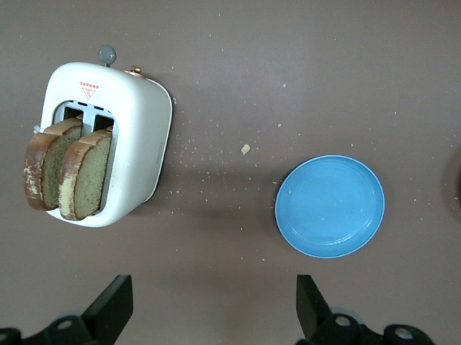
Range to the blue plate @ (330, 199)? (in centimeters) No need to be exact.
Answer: 52
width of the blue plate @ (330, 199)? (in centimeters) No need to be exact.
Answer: 20
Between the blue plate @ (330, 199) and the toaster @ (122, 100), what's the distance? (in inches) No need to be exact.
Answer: 15
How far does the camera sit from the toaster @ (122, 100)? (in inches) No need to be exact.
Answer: 14
